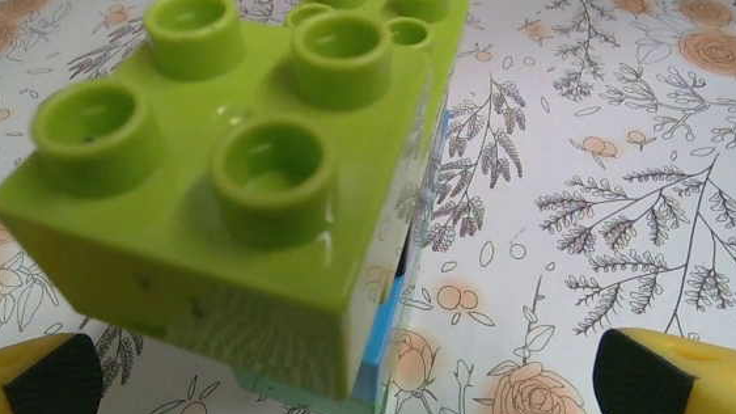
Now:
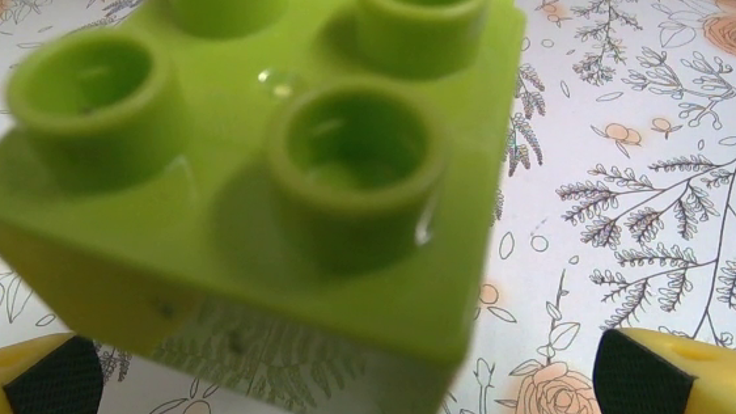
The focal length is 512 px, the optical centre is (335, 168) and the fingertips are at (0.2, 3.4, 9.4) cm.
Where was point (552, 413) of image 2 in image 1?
[526, 410]
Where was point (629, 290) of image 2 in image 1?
[602, 294]
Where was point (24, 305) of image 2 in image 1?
[33, 315]
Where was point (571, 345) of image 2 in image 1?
[546, 346]
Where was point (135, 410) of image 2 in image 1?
[136, 411]
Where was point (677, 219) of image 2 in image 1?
[649, 227]
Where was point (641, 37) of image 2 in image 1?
[618, 54]
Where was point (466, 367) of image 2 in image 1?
[447, 368]
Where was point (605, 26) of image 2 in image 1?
[585, 44]
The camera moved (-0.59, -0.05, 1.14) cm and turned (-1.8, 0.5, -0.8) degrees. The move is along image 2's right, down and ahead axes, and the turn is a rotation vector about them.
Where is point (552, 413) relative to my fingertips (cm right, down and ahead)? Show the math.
Match in image 1: (526, 410)
Lens distortion: small
Without the rotation = (526, 410) rotated by (1.8, -0.5, 0.8) degrees = (515, 392)
Shift in x = 515 - 552 = -37 px
Pixels from centre = 515 - 335 = 180 px
Depth = (focal length · move right - pixels from centre · move ahead) / shift = (512 · (-0.59) - 180 · 1.14) / (-37) = (-302.08 - 205.2) / (-37) = -507.28 / (-37) = 13.7 cm
Right of the camera = (x - centre x) · depth / focal length = (552 - 335) · 13.7 / 512 = 5.8 cm
Down from the camera = (y - centre y) · depth / focal length = (413 - 168) · 13.7 / 512 = 6.6 cm
Offset = (right, down, depth) - fingertips = (5.8, 6.6, 13.7) - (0.2, 3.4, 9.4) = (5.6, 3.2, 4.3) cm
Between the fingers? no
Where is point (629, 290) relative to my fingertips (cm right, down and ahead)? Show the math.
Match in image 1: (602, 294)
Lens distortion: small
Without the rotation = (602, 294) rotated by (1.8, -0.5, 0.8) degrees = (593, 280)
Shift in x = 593 - 629 = -36 px
Pixels from centre = 593 - 335 = 258 px
Depth = (focal length · move right - pixels from centre · move ahead) / shift = (512 · (-0.59) - 258 · 1.14) / (-36) = (-302.08 - 294.12) / (-36) = -596.2 / (-36) = 16.6 cm
Right of the camera = (x - centre x) · depth / focal length = (629 - 335) · 16.6 / 512 = 9.5 cm
Down from the camera = (y - centre y) · depth / focal length = (290 - 168) · 16.6 / 512 = 4.0 cm
Offset = (right, down, depth) - fingertips = (9.5, 4.0, 16.6) - (0.2, 3.4, 9.4) = (9.3, 0.6, 7.2) cm
Between the fingers? no
